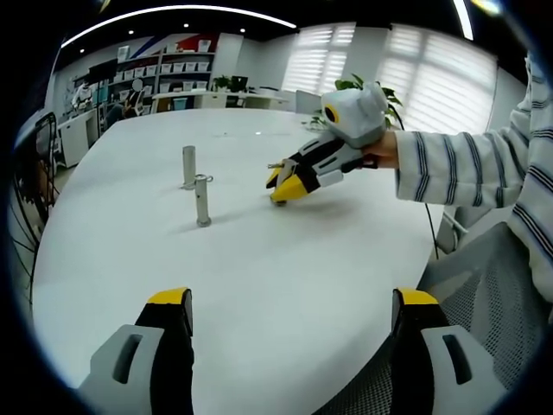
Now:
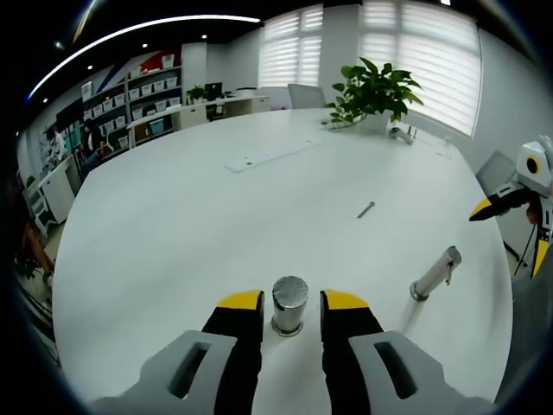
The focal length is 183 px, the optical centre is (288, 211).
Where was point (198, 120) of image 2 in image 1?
[216, 106]
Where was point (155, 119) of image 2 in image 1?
[180, 97]
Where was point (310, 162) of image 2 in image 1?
[267, 140]
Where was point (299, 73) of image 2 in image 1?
[320, 84]
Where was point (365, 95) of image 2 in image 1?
hidden
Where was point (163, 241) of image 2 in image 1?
[158, 155]
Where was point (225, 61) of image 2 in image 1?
[256, 58]
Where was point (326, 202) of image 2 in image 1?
[255, 156]
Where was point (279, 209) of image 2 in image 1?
[224, 153]
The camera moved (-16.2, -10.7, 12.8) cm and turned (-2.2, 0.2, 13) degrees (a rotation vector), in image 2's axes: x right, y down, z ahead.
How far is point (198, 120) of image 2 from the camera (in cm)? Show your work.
In image 1: (216, 106)
Lens distortion: too large to triangulate
Estimated depth ~ 210.1 cm
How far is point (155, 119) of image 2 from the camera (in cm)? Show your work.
In image 1: (180, 97)
Lens distortion: too large to triangulate
Estimated depth ~ 304.4 cm
